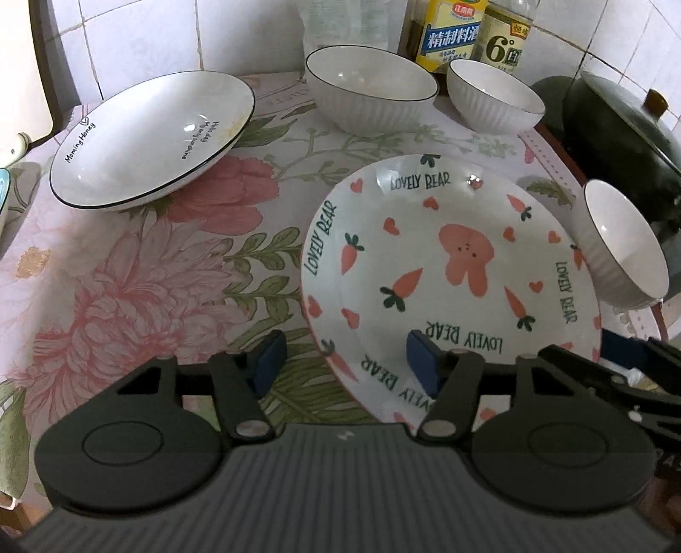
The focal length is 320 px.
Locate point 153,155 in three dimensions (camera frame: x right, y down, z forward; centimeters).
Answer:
(-17.1, -9.8, 23.7)

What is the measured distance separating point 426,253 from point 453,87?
210 mm

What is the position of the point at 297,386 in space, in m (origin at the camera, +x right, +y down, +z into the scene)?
(-0.025, 0.064, 0.161)

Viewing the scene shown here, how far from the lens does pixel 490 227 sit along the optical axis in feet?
0.74

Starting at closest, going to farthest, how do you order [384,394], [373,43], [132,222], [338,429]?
[338,429], [384,394], [132,222], [373,43]

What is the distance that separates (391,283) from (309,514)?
6.27 inches

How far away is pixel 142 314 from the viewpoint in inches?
6.63

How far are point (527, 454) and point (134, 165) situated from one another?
0.31m

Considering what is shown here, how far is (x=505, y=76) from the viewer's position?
12.53 inches

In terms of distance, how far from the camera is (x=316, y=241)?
175 millimetres

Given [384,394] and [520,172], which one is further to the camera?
[520,172]

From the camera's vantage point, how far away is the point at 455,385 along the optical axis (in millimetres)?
79

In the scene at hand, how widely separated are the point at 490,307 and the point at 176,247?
0.696 feet

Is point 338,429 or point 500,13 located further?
point 500,13

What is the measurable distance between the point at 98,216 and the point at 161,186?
3.37 inches

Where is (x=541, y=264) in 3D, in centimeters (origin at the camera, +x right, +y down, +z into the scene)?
(14.6, 0.0, 20.7)

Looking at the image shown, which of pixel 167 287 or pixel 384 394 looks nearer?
pixel 384 394

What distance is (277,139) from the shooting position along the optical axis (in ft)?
0.87

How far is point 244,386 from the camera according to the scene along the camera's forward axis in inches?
3.16

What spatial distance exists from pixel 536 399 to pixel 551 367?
2.3cm

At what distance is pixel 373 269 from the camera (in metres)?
0.20

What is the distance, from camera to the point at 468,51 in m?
0.31

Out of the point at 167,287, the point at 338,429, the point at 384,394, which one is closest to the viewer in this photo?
the point at 338,429
